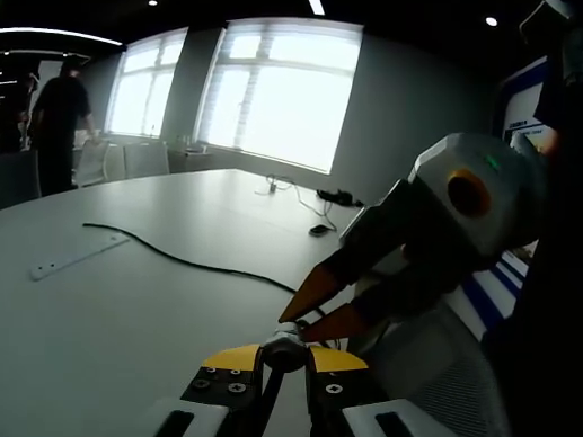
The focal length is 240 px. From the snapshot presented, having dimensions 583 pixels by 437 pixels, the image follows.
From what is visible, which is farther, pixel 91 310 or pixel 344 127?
pixel 344 127

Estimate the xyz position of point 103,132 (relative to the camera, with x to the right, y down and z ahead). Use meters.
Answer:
(-3.562, -1.770, 3.302)

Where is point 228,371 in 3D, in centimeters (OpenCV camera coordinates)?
(-2.5, 6.0, 7.7)

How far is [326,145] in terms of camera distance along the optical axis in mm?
2356

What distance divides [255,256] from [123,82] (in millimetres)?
4707

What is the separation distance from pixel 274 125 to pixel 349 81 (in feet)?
3.09

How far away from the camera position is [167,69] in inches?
108.51

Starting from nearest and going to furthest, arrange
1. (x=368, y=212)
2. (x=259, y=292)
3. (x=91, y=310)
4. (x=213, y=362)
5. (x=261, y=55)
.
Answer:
(x=213, y=362) → (x=368, y=212) → (x=91, y=310) → (x=259, y=292) → (x=261, y=55)

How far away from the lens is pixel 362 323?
130mm

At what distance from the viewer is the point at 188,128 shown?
275.0cm

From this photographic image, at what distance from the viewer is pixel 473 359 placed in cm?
18.3

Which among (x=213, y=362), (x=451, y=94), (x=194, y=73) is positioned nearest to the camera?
(x=213, y=362)

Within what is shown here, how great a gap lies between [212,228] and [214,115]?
243.7cm

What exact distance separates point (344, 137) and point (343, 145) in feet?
0.27

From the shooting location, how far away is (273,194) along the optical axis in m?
1.45

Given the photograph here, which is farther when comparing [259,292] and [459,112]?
[459,112]

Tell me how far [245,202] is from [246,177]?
2.457 ft

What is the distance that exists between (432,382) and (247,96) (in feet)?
9.50

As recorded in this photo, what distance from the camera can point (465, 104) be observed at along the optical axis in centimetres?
171.6

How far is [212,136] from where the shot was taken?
2.73 m

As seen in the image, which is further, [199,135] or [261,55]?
[199,135]

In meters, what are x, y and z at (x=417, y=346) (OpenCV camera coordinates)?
(0.186, 0.180, 0.274)

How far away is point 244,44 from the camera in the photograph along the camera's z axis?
2385mm
